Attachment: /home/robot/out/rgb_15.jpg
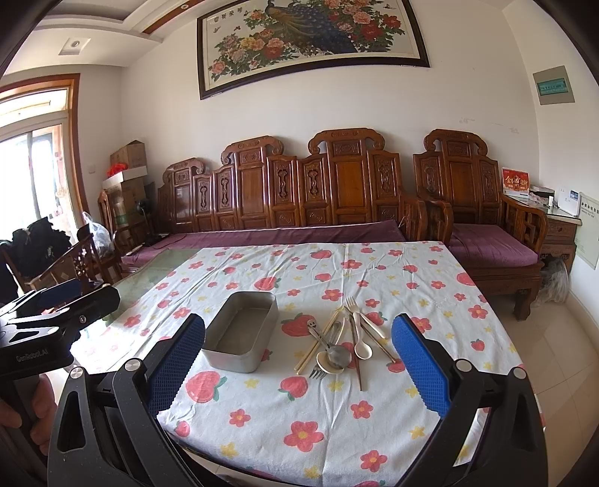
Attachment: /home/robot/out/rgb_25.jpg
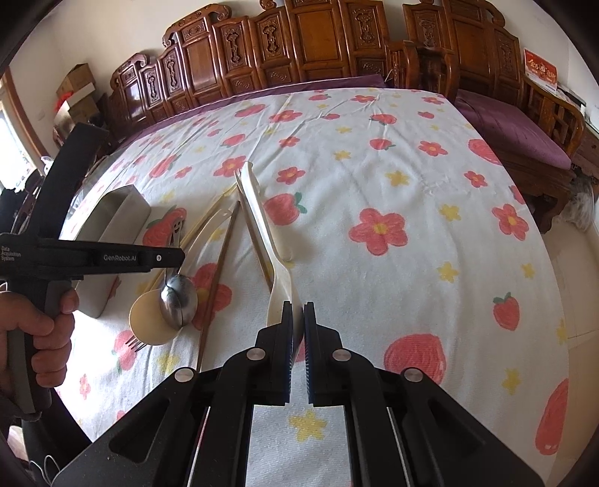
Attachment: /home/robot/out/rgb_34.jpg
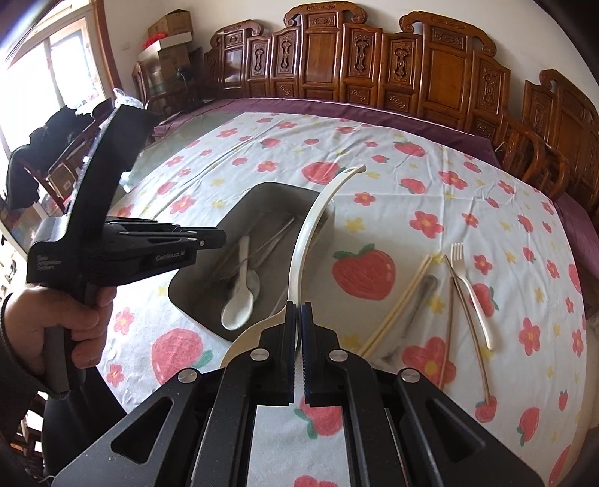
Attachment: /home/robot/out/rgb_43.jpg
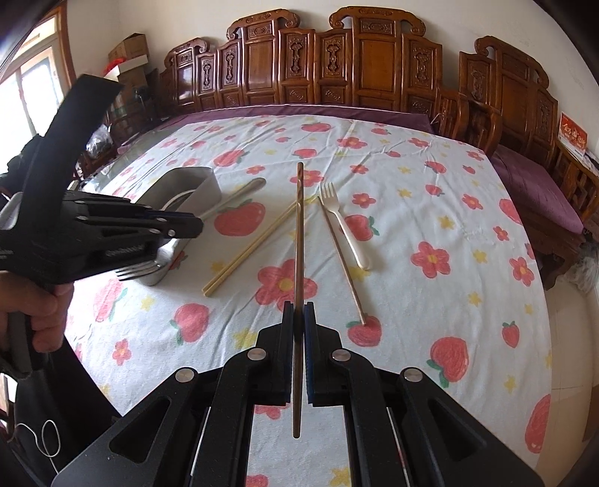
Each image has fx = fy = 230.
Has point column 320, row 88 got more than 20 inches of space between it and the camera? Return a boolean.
True

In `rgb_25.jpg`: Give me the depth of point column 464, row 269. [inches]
Close to 6.5 inches.

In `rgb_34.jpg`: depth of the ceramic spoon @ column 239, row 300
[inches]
Roughly 9.4 inches.

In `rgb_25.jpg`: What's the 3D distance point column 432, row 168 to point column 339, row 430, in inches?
It's about 11.7 inches.

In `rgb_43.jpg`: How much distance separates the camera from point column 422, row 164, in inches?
About 15.7 inches from the camera.

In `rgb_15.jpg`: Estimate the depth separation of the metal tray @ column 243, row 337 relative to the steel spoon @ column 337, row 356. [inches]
3.8 inches behind.

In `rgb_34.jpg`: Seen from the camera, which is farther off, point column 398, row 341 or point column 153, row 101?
Point column 153, row 101 is further.

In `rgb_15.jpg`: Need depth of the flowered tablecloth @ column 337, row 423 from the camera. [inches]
The flowered tablecloth @ column 337, row 423 sits about 10.8 inches away.

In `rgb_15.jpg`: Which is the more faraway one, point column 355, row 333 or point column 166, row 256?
Point column 166, row 256 is more distant.

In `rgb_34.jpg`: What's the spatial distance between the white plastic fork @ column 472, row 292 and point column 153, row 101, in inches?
Looks like 76.4 inches.

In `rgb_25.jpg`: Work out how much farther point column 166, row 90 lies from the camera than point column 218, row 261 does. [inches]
My estimate is 33.6 inches.

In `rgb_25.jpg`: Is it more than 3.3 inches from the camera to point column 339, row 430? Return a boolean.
True

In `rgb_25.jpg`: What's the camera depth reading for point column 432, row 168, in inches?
Looks like 9.6 inches.

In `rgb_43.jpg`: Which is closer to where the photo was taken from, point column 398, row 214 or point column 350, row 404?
Point column 350, row 404.

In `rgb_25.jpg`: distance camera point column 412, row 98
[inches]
Estimated at 15.4 inches.

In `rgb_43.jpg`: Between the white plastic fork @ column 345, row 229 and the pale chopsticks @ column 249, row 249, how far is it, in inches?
It's about 4.8 inches.

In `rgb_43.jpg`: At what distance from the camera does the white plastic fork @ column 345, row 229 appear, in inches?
11.4 inches from the camera.

